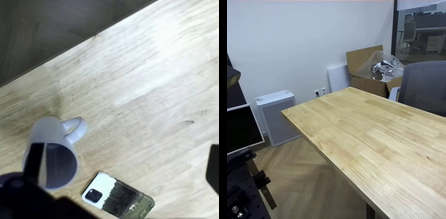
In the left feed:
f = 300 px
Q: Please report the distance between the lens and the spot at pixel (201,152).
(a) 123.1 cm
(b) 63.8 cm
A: b
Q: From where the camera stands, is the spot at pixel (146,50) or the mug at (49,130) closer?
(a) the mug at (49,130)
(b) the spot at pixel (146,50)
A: a
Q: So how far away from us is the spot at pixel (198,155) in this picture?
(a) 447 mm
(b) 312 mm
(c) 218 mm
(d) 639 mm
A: d
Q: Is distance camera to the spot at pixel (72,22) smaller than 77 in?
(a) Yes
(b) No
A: a
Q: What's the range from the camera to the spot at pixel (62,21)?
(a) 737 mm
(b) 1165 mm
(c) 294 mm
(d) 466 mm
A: b
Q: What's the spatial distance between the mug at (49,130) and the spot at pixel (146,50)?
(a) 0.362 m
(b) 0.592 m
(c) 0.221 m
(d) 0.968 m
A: c
